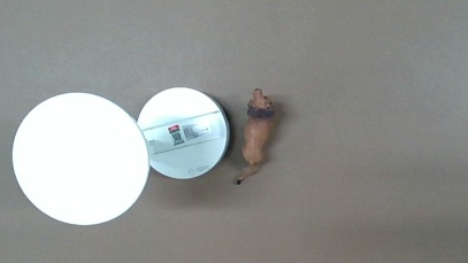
For my lab report, what is the width of the bright white disc at pixel x=79, y=149? [m] Answer in a sentence.
Answer: The span of the bright white disc at pixel x=79, y=149 from edge to edge is 0.114 m.
Estimate how far from the lens the bright white disc at pixel x=79, y=149 is. [m] Answer in a sentence.
Answer: From the viewpoint of this photo, the bright white disc at pixel x=79, y=149 is 0.388 m away.
